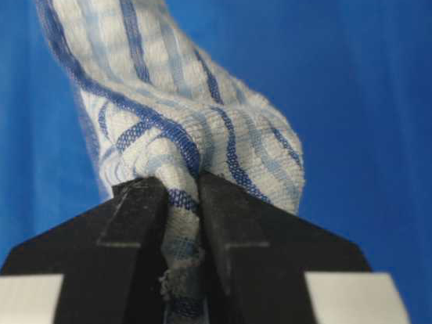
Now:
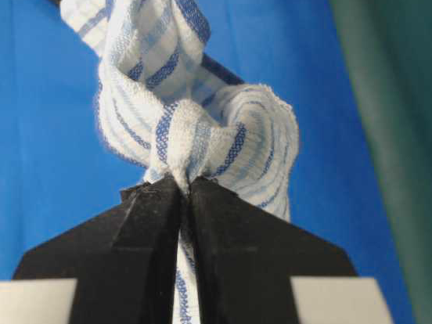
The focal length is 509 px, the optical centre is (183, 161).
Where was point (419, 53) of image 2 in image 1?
out of view
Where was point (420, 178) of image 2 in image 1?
out of view
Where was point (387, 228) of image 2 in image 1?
out of view
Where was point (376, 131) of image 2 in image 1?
out of view
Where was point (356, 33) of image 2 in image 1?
out of view
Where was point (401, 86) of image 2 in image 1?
out of view
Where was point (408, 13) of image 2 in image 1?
out of view
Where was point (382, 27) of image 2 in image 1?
out of view
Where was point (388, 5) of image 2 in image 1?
out of view
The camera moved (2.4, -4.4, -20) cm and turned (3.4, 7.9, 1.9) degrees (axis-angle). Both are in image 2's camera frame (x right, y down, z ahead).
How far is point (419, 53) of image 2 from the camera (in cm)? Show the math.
In image 1: out of view, so can't triangulate
Depth ~ 48.4 cm
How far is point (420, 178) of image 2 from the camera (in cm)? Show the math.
In image 1: out of view, so can't triangulate
Depth ~ 50.4 cm
